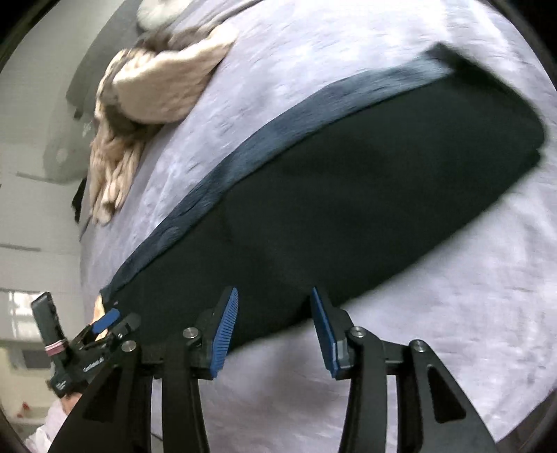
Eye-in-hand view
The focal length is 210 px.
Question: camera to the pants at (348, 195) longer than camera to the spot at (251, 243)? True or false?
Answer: False

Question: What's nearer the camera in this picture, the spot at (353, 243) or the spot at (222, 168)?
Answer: The spot at (353, 243)

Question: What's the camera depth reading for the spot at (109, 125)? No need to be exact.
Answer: 32 cm

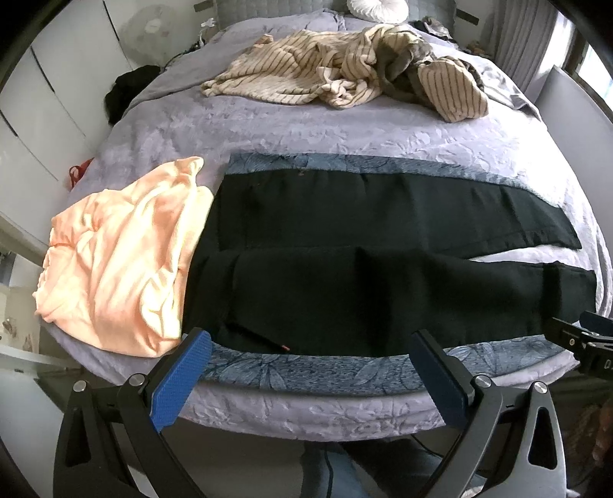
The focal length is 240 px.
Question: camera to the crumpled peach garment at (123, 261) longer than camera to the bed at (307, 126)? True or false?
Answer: False

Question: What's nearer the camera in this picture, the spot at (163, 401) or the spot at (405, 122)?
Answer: The spot at (163, 401)

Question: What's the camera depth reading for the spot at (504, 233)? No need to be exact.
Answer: 30 cm

